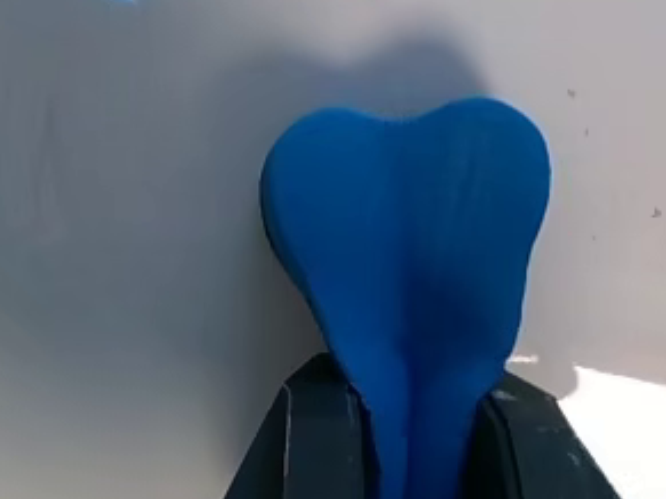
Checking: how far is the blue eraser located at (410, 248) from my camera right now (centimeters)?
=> about 11.0cm
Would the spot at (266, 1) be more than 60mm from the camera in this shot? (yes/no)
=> yes
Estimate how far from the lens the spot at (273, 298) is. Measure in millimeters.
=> about 139mm
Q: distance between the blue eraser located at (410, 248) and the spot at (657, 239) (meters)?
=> about 0.054m
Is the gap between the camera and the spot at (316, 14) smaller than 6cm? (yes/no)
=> no
